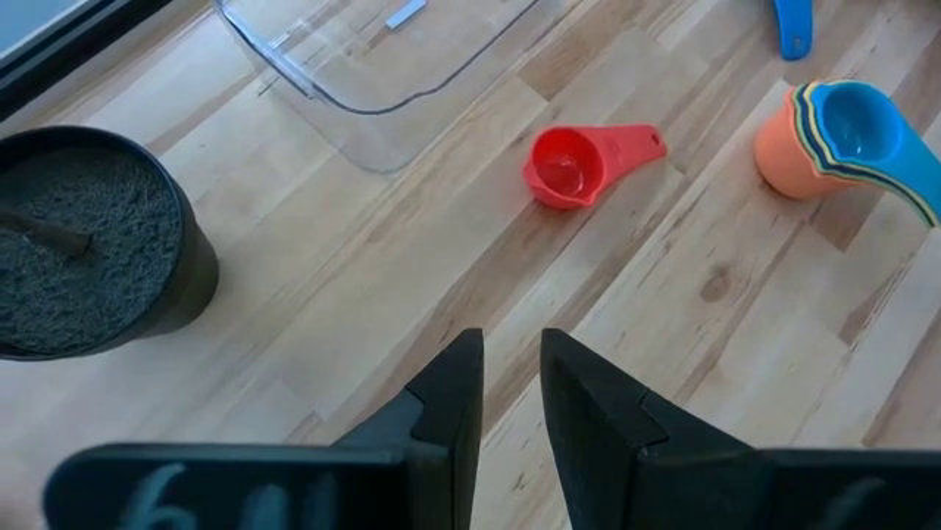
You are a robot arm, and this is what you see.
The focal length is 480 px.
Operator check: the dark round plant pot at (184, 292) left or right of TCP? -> Left.
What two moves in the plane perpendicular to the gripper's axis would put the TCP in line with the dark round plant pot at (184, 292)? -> Left: 0.178 m; down: 0.050 m.
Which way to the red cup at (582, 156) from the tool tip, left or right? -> Right.
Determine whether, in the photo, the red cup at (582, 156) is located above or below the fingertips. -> Above.
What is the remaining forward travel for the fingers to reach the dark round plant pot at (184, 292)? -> 0.155 m.
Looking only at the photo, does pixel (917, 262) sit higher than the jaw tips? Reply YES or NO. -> YES.
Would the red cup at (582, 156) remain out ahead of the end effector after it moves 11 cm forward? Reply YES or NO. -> YES.
